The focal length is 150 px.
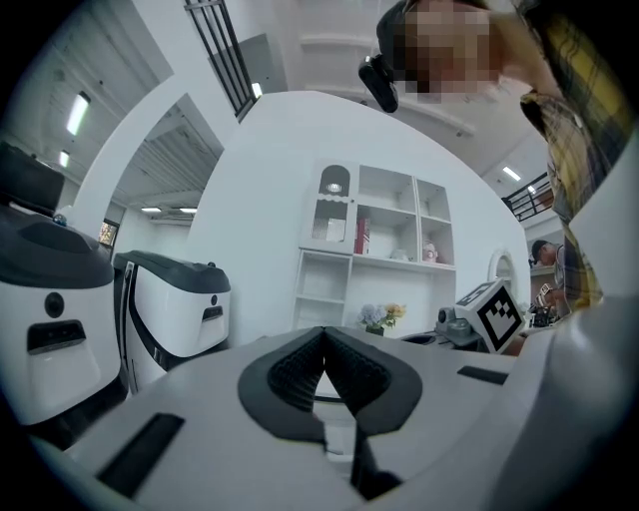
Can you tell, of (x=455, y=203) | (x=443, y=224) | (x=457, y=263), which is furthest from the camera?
(x=455, y=203)

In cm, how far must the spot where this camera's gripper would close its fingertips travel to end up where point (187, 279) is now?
69.0

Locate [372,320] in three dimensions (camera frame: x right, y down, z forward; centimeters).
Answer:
(25.8, 32.7, 68.1)

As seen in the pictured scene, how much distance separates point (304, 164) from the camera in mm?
1223

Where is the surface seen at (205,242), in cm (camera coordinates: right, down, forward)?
(-99.3, -10.7, 111.2)

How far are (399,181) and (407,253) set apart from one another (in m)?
0.546

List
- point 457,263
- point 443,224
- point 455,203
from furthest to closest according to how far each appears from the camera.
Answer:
point 455,203 → point 457,263 → point 443,224

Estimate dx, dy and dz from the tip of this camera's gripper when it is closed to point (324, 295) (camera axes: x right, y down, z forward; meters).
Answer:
(0.023, 0.226, 0.874)

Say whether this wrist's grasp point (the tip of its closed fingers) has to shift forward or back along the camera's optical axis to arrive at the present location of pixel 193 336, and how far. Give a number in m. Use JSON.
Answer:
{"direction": "forward", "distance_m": 0.373}

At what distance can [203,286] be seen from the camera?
56.8 centimetres

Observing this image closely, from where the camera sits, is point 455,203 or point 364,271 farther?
point 455,203

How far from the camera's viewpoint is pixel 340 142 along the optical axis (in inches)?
50.61

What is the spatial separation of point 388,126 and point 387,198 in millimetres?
1115

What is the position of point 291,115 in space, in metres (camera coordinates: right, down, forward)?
(-0.357, -1.699, 1.427)

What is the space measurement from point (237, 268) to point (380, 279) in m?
1.056

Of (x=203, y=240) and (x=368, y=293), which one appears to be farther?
(x=203, y=240)

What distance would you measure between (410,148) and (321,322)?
191.2 centimetres

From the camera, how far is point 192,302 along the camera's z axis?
0.501 meters

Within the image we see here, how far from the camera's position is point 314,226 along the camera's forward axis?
82.3cm

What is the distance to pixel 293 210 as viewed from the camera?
1.124 m

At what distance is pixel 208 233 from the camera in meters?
1.127

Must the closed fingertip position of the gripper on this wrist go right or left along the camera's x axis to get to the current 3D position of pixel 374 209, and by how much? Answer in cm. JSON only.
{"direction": "right", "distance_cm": 32.9}

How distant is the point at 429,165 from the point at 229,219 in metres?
2.025

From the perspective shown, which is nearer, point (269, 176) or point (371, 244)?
point (371, 244)

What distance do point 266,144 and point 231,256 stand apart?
1203 mm

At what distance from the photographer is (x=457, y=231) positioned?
1075mm

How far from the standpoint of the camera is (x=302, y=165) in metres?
1.221
